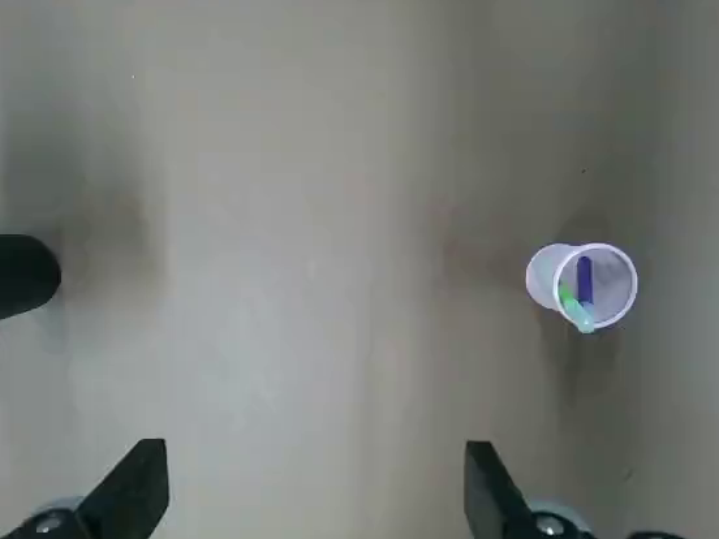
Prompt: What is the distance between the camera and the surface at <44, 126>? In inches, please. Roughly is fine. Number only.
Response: 24

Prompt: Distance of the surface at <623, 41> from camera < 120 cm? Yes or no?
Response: yes

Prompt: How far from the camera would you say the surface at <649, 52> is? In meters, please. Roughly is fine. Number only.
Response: 0.61

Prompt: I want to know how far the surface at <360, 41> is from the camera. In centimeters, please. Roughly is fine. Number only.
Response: 60

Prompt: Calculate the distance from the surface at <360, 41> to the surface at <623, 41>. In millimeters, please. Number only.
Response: 311

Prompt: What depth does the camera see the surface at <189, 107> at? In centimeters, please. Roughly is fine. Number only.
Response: 60

